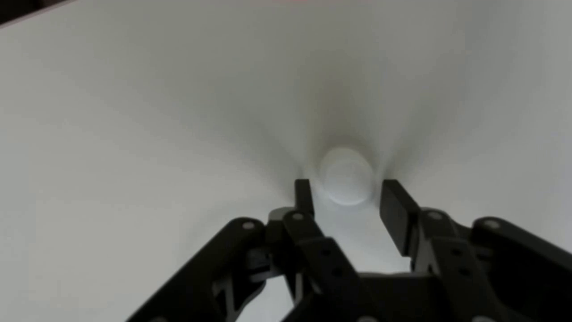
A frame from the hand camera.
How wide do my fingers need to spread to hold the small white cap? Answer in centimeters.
approximately 2.6 cm
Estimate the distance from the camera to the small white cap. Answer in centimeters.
approximately 16.3 cm
